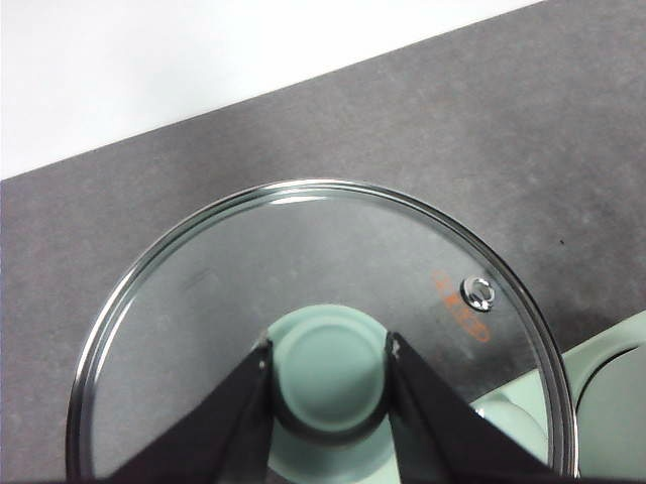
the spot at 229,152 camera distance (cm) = 47.6
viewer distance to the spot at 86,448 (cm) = 13.7
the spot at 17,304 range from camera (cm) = 39.4
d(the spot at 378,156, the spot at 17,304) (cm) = 35.9
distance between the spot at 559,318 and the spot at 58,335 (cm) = 42.8
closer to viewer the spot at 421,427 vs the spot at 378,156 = spot at 421,427
